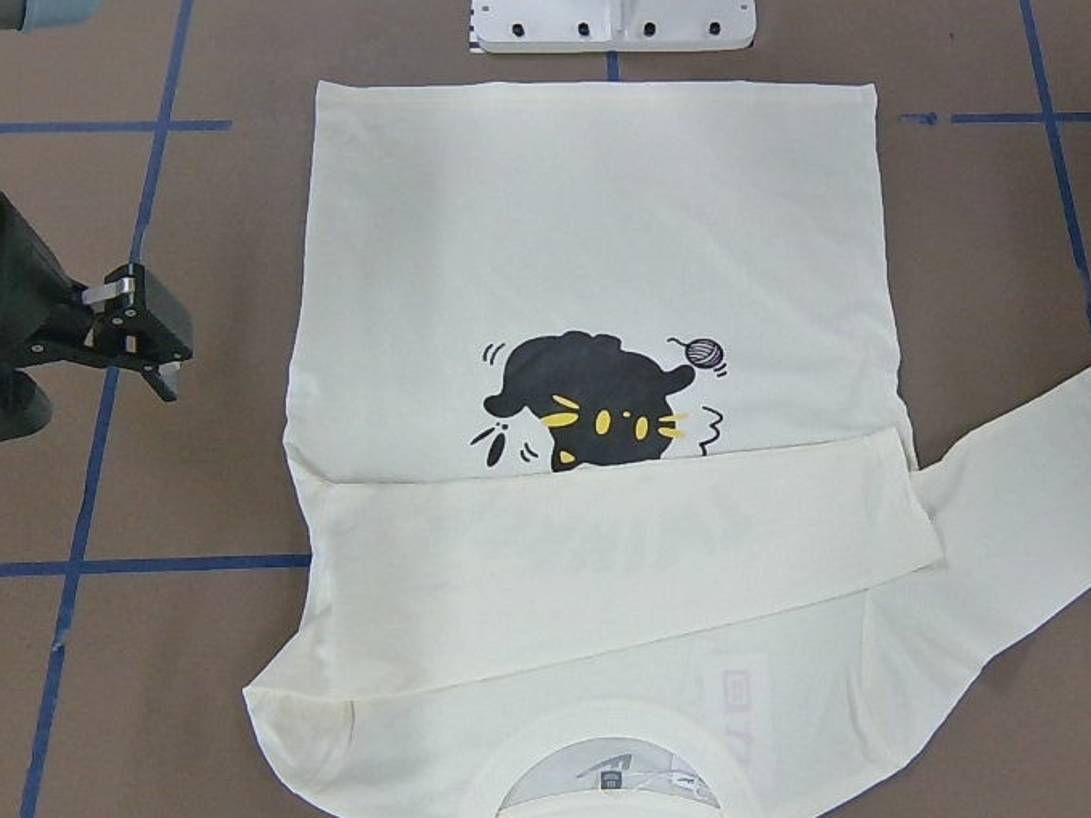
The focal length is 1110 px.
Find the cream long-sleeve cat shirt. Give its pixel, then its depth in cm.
(616, 498), 84.1 cm
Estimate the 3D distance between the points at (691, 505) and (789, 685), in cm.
15.2
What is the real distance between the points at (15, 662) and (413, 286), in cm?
39.6
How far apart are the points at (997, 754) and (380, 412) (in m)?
0.527
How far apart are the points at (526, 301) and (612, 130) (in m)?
0.186
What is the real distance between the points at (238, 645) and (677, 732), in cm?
31.8
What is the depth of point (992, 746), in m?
0.785
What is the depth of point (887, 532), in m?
0.830
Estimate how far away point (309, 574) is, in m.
0.810
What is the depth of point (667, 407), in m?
0.885
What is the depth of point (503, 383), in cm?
87.9
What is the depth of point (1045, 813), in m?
0.767
